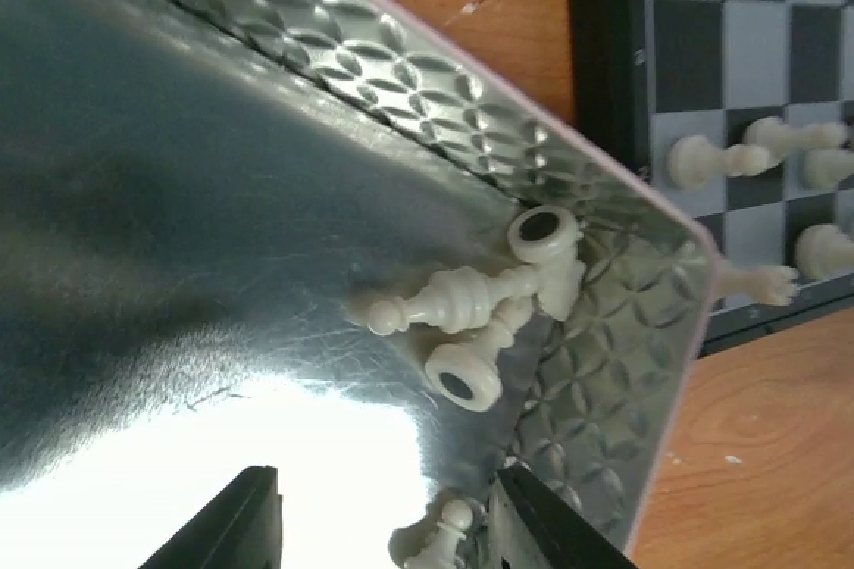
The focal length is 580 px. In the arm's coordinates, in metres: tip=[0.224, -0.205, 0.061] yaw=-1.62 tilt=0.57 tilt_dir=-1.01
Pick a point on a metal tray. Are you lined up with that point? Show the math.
Metal tray: at (604, 380)
Spot straight below the gripper: (291, 416)
Offset right in the picture ≈ 0.076 m
Offset up in the picture ≈ 0.006 m
Picture right, in the arm's axes = (cos(yaw), sin(yaw)) = (cos(-1.62), sin(-1.62)) = (-0.049, -0.999)
Picture up, in the arm's axes = (-sin(yaw), cos(yaw)) = (0.999, -0.049)
Move = offset right × picture right + offset up × picture up = 0.076 × (-0.049, -0.999) + 0.006 × (0.999, -0.049) = (0.002, -0.076) m
New position = tip + move = (0.224, -0.205) + (0.002, -0.076) = (0.226, -0.281) m
Length of the move = √(0.002² + (-0.076)²) = 0.076 m
Lined up (within 0.02 m)? 0.076 ≥ 0.02, so no
